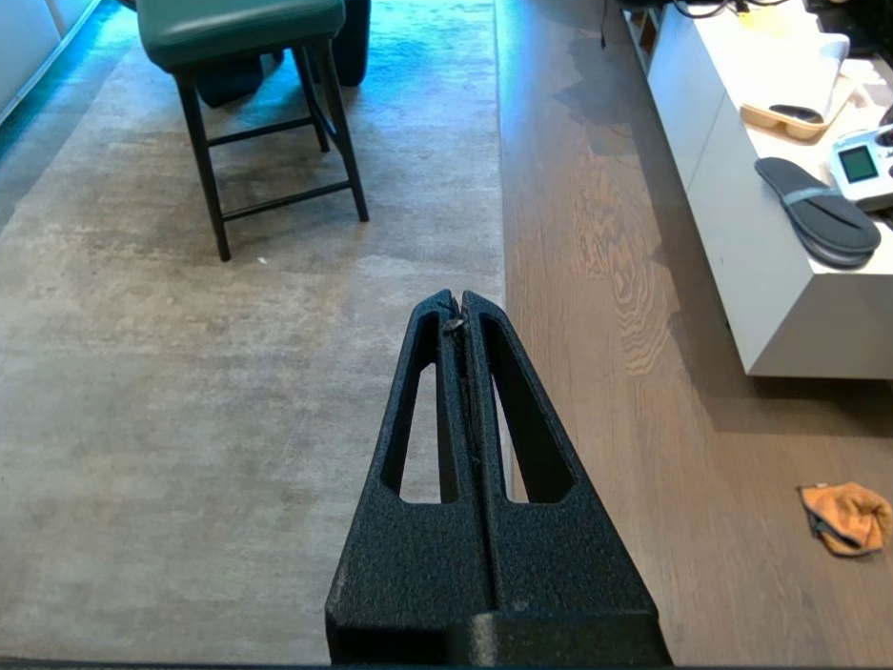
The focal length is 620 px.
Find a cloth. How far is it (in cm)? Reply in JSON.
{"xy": [846, 517], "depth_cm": 114.3}
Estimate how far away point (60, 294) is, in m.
1.633
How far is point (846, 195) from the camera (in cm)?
108.9
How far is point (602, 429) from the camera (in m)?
1.323
